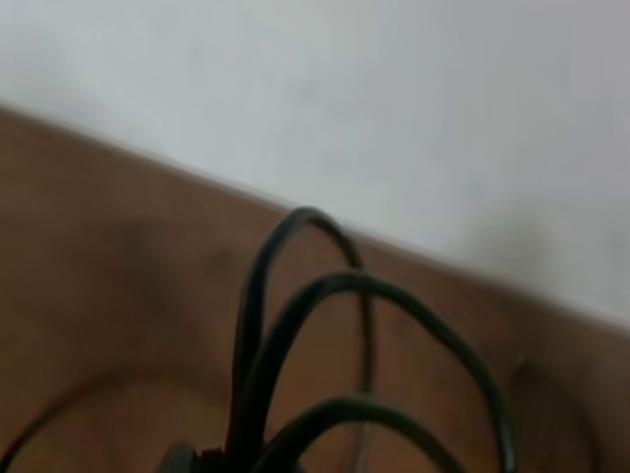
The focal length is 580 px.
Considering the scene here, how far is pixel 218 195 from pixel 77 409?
26.6 cm

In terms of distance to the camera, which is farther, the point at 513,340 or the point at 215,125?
the point at 513,340

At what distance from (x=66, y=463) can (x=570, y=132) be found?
1.642 feet

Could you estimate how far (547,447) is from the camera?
0.616 m

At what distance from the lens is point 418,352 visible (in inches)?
23.94

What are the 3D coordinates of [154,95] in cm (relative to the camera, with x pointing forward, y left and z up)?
(52.6, 14.9, 13.0)

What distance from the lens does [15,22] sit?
1.539ft

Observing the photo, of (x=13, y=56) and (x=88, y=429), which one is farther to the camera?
(x=13, y=56)

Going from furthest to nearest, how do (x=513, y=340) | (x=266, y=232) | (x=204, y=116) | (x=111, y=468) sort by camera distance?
(x=513, y=340), (x=266, y=232), (x=204, y=116), (x=111, y=468)

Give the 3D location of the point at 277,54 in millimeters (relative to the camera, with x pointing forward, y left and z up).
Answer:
(491, 33, 151)

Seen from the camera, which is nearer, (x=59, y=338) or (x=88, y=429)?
(x=88, y=429)

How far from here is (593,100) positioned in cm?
52.3

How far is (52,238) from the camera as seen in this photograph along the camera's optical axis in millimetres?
485

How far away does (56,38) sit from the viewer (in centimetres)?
48.1

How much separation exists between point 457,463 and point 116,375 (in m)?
0.328

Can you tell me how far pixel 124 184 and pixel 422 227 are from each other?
322 millimetres

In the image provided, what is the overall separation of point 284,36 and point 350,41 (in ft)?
0.174

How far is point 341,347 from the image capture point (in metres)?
0.566

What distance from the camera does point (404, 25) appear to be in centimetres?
47.1

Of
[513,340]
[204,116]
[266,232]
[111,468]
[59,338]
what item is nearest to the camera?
[111,468]

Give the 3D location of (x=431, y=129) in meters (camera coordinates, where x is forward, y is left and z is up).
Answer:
(0.549, -0.101, 0.096)

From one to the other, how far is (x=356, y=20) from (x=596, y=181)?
0.290 metres

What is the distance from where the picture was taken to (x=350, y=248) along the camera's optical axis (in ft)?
2.097
